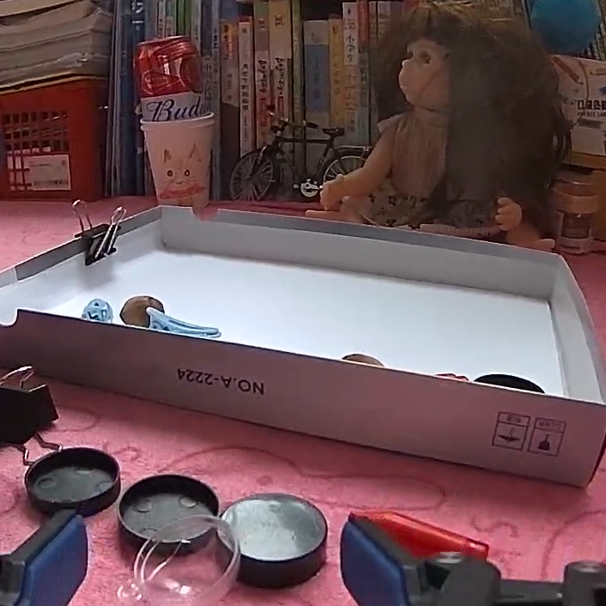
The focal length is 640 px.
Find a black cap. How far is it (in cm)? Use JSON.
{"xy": [281, 530], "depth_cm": 18.6}
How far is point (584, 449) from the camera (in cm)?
20.4
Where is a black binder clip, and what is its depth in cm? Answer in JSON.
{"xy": [100, 236], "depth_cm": 40.4}
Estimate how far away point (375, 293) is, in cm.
39.6
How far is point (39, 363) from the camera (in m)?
0.29
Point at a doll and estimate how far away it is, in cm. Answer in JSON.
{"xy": [473, 143], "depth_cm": 47.7}
